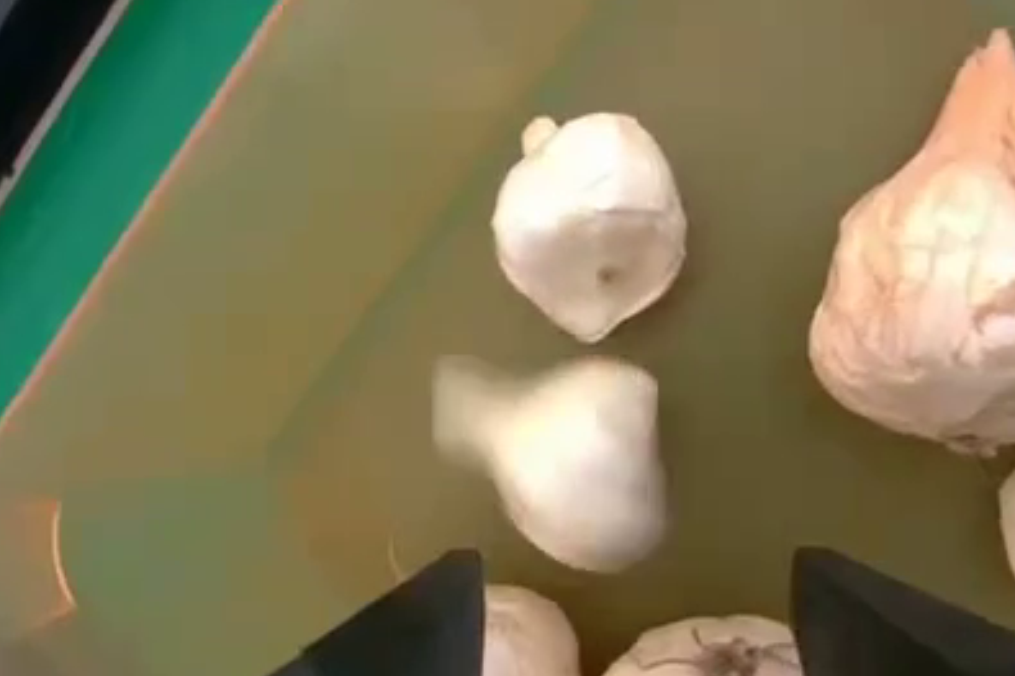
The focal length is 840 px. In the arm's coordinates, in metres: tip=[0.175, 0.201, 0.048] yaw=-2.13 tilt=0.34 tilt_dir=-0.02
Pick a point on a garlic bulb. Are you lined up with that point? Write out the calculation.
Garlic bulb: at (569, 461)
Where the gripper would land: (662, 547)
Error right in the picture ~ -0.014 m
Error up in the picture ~ 0.017 m
Picture right, in the arm's axes = (cos(yaw), sin(yaw)) = (cos(-2.13), sin(-2.13)) = (-0.531, -0.848)
Picture up, in the arm's axes = (-sin(yaw), cos(yaw)) = (0.848, -0.531)
Move = error right * picture right + error up * picture up = -0.014 * (-0.531, -0.848) + 0.017 * (0.848, -0.531) = (0.022, 0.003) m
Target = tip + move = (0.175, 0.201) + (0.022, 0.003) = (0.197, 0.204) m
Distance to move = sqrt(0.022**2 + 0.003**2) = 0.022 m
Lined up (within 0.02 m)? 0.022 >= 0.02, so no
